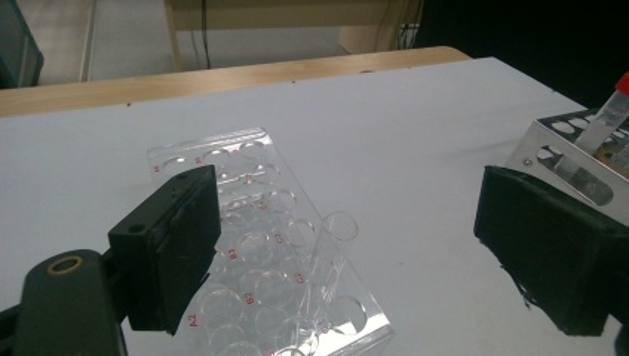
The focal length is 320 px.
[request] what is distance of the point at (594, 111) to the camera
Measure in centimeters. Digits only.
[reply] 30.5
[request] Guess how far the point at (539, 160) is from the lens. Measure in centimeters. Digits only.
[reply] 28.6
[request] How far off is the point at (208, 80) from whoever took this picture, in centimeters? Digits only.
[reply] 44.7
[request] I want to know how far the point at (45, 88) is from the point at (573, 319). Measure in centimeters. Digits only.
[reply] 52.5
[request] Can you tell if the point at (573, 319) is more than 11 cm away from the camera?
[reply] No
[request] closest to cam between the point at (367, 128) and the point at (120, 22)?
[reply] point at (367, 128)
